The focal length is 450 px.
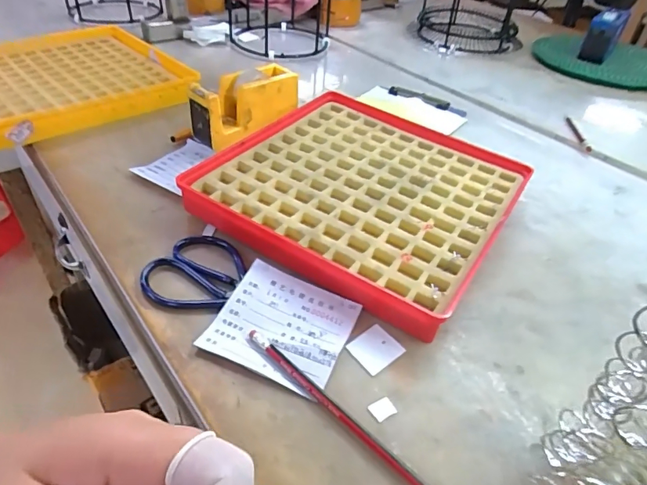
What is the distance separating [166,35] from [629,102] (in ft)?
2.541

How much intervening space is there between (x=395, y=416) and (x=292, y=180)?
24.2cm

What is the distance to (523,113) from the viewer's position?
2.182ft

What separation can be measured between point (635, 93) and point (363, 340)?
2.339ft

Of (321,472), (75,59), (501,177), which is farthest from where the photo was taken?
(75,59)

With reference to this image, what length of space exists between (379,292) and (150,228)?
8.81 inches

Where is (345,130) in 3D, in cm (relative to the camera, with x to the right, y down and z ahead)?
(2.5, -13.2, 52.5)

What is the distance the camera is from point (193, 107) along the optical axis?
18.98 inches

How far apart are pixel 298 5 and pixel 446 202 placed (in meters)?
0.604

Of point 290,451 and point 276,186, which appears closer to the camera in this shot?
point 290,451

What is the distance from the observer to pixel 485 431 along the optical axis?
28.8 cm

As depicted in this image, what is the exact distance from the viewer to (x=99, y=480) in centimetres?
13.6

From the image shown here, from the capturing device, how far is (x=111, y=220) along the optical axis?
42.8cm

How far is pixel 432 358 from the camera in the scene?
0.328m

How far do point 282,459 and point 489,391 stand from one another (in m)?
0.149

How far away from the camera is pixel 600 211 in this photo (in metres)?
0.485

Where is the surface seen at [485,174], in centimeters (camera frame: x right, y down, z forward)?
(17.7, -7.5, 48.8)

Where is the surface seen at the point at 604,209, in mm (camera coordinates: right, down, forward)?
(310, -37, 492)

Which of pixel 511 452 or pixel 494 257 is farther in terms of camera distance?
pixel 494 257

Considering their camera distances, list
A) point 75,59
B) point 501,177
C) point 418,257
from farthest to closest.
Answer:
point 75,59
point 501,177
point 418,257

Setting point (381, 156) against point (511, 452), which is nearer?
point (511, 452)

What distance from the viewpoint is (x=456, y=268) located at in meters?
0.375

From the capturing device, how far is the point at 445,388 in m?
0.309
